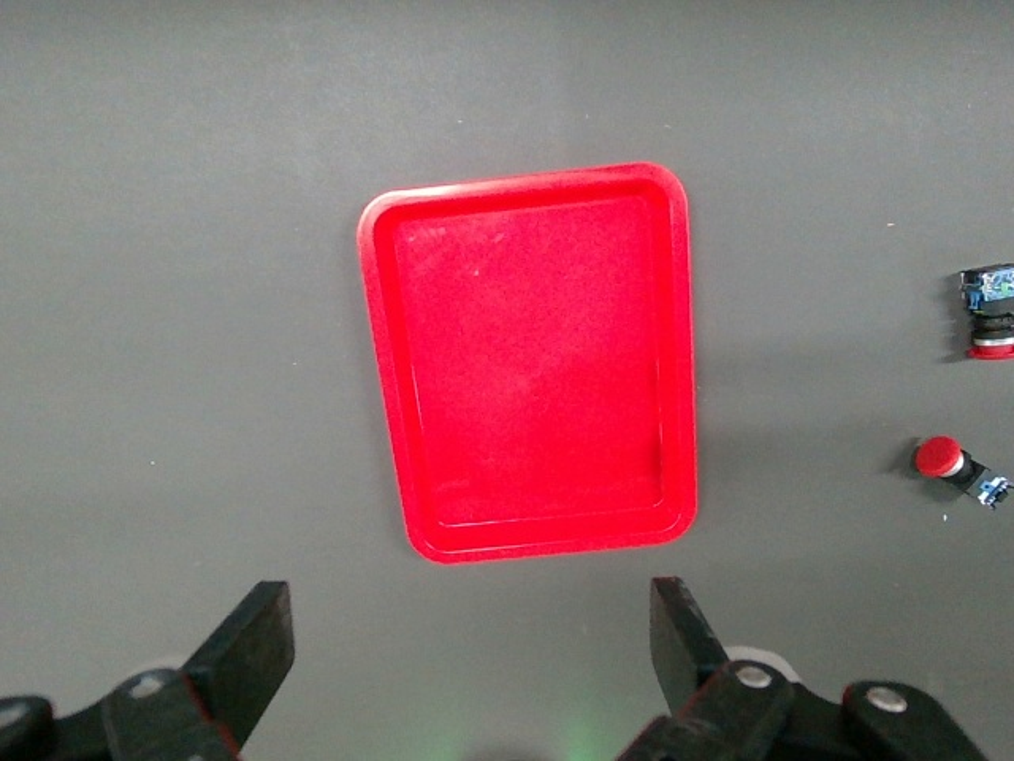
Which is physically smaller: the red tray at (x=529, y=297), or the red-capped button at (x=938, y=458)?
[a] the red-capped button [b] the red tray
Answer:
[a] the red-capped button
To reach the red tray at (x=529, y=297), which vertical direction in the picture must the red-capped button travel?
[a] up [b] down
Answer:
[a] up
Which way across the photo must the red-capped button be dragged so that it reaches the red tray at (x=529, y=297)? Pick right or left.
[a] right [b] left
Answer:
[b] left
